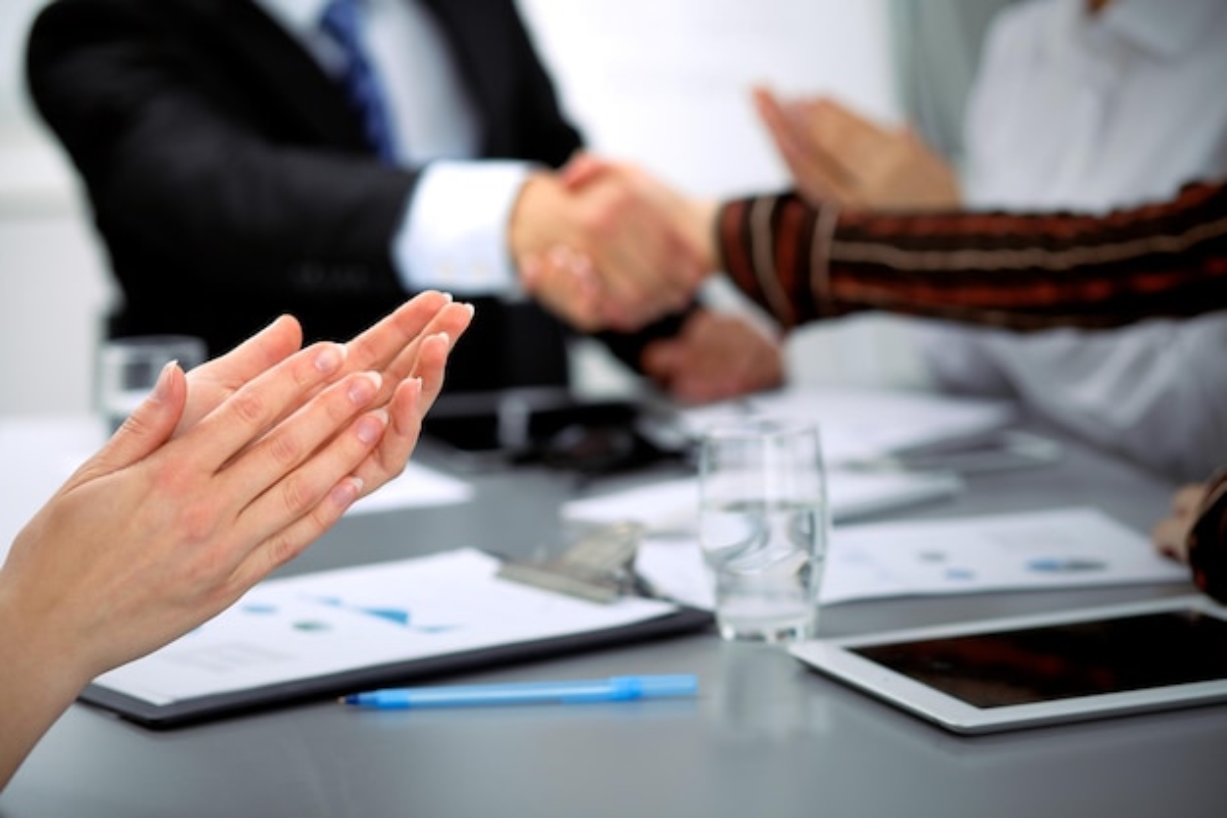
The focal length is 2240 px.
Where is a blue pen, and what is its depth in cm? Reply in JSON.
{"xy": [526, 691], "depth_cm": 87.0}
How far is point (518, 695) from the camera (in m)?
0.869
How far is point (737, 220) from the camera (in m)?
1.439
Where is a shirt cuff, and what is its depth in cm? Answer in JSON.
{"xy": [461, 230], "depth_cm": 161.3}
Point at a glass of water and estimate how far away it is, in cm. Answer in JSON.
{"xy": [763, 526], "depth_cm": 95.7}
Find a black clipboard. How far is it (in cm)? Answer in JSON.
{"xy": [385, 671], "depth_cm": 88.4}
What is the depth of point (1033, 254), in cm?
125.9
